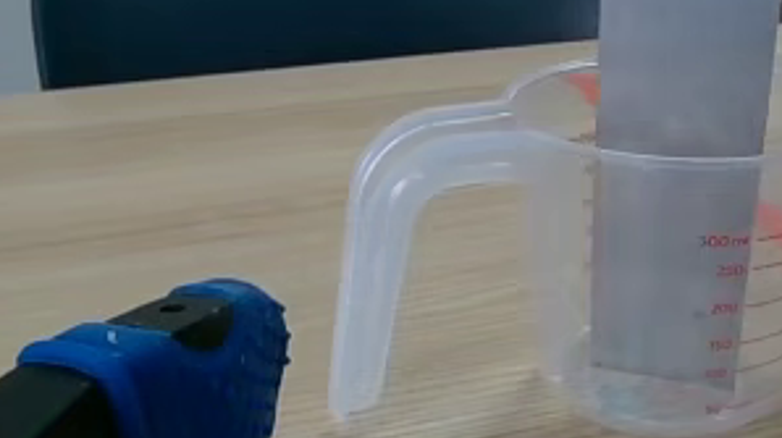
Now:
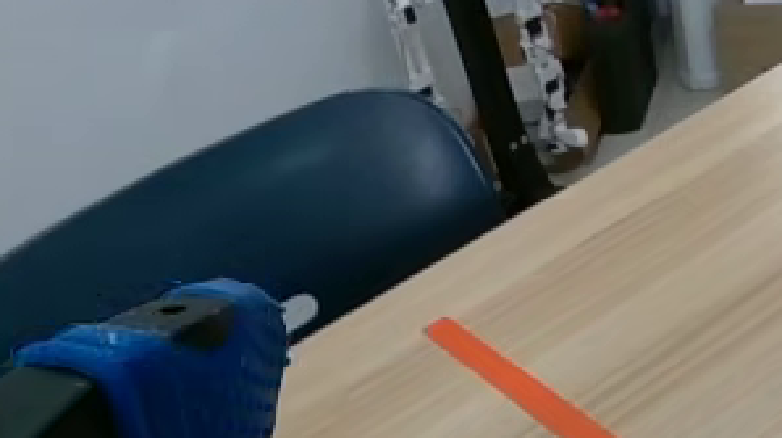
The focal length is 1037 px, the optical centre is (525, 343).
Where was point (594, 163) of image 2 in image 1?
hidden
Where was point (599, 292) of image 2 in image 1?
hidden
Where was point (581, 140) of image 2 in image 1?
hidden
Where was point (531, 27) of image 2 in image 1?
hidden
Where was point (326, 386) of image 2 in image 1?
[427, 83]
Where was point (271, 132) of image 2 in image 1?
out of view
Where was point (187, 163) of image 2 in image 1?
out of view
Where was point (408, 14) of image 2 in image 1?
out of view
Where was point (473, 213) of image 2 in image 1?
hidden
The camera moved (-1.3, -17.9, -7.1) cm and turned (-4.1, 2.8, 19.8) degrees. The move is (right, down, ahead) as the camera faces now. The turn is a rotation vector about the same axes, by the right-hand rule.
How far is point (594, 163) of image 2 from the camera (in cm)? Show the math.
In image 1: hidden, so can't triangulate
Depth by eye ≈ 237.2 cm
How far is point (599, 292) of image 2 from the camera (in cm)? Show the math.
In image 1: hidden, so can't triangulate
Depth by eye ≈ 63.6 cm
